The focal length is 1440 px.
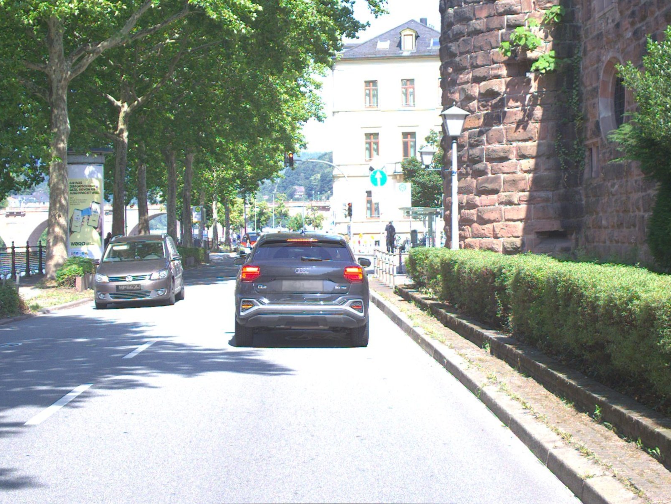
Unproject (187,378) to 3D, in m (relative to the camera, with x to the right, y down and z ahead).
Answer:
(-1.53, 1.30, 14.85)

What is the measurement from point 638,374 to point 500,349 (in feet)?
18.4

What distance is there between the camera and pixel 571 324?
1226cm

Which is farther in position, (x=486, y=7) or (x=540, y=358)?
(x=486, y=7)

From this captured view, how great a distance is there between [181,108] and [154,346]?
42544 mm

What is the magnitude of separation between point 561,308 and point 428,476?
4150mm

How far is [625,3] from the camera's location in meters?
35.2

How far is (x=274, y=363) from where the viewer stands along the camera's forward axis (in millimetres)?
16631

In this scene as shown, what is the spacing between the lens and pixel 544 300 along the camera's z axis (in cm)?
1387

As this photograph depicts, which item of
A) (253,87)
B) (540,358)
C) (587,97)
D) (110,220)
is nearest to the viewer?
(540,358)

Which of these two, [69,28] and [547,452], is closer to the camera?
[547,452]

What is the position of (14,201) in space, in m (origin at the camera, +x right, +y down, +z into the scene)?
(-12.74, -1.97, 56.88)

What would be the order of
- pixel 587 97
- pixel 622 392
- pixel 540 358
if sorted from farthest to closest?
pixel 587 97 > pixel 540 358 > pixel 622 392

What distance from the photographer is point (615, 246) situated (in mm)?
36166

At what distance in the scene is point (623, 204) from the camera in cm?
3518

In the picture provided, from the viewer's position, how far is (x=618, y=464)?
27.6 feet

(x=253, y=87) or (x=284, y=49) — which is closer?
(x=284, y=49)

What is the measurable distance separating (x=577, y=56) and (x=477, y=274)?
19.5 metres

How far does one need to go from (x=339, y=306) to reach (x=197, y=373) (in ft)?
10.4

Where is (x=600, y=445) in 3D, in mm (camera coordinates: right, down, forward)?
(1695, 1228, 9196)

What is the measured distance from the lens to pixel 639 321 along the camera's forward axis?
9622mm

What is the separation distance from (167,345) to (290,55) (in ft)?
88.3

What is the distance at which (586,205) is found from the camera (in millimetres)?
38198
